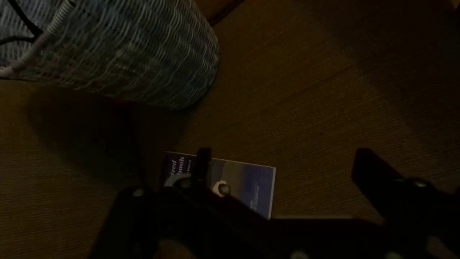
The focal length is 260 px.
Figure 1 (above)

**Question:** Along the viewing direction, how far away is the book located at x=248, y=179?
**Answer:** Roughly 16.9 inches.

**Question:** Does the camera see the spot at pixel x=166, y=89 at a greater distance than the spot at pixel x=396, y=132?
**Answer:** Yes

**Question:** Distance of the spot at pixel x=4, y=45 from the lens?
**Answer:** It's 14.4 inches away.

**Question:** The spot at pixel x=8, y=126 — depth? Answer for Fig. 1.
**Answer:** Roughly 16.6 inches from the viewpoint.

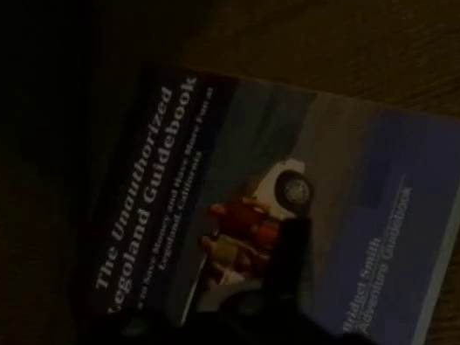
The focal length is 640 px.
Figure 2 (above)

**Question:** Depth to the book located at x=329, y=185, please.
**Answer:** 11.4 inches, roughly.

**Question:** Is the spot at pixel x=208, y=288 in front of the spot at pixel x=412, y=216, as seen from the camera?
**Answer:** No

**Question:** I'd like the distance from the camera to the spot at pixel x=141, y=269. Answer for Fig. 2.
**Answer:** Estimated at 14.4 inches.

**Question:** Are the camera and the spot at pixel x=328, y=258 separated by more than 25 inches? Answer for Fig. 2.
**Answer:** No

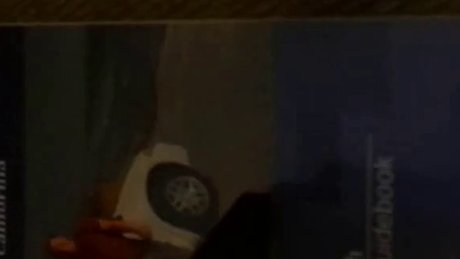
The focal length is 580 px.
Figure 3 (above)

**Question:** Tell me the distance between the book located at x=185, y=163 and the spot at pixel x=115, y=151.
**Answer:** approx 1.0 inches

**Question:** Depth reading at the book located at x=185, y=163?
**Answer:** I'd say 6.6 inches.

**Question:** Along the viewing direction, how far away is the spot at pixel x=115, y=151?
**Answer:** Its depth is about 7.2 inches.

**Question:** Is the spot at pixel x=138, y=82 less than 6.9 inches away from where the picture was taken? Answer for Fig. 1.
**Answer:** No

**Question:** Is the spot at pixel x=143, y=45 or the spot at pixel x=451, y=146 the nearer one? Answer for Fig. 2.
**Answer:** Going with the spot at pixel x=451, y=146.

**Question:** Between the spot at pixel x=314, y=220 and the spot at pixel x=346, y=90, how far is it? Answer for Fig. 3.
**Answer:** I get 1.3 inches.

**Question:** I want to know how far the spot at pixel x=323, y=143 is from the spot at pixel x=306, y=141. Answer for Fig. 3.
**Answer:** I'd say 0.2 inches.

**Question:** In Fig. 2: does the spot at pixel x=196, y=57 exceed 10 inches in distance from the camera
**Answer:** Yes

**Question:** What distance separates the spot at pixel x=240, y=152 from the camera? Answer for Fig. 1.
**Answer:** 17.7 inches from the camera.

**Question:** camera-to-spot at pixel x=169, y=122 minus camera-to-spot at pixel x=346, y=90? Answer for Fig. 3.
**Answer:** Around 1.2 inches, I think.

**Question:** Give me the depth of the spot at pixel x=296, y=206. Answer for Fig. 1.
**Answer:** I'd estimate 15.3 inches.

